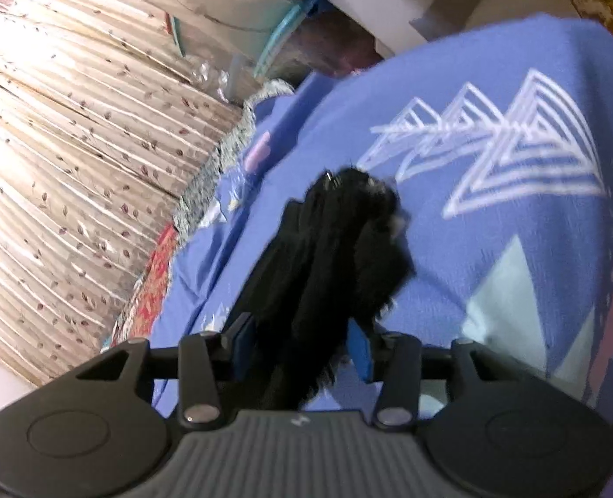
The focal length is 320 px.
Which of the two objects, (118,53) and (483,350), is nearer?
(483,350)

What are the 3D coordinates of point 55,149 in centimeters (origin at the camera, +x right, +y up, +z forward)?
(-114.4, 45.4, 111.2)

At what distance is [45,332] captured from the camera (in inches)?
51.16

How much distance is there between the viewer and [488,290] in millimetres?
94

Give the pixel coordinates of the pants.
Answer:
(341, 242)

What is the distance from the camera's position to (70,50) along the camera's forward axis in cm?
99.8

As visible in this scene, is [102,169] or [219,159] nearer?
[219,159]

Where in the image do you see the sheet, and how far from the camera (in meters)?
(502, 268), 0.093 meters

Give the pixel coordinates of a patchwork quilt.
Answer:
[148, 286]

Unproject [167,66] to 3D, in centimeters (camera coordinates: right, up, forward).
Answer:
(-60.4, 79.6, 116.4)

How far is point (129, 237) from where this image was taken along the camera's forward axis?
1336 millimetres

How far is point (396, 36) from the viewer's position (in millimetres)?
342

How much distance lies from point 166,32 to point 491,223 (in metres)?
1.538

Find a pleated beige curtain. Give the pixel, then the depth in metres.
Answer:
(65, 159), 1.140 metres

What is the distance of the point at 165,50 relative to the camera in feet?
3.733

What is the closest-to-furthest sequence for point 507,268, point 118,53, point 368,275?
point 507,268
point 368,275
point 118,53

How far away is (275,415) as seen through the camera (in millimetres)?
58

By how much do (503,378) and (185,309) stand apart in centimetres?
65.9

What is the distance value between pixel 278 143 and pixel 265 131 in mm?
70

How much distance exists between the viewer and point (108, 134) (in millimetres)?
1177

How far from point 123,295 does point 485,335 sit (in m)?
1.620
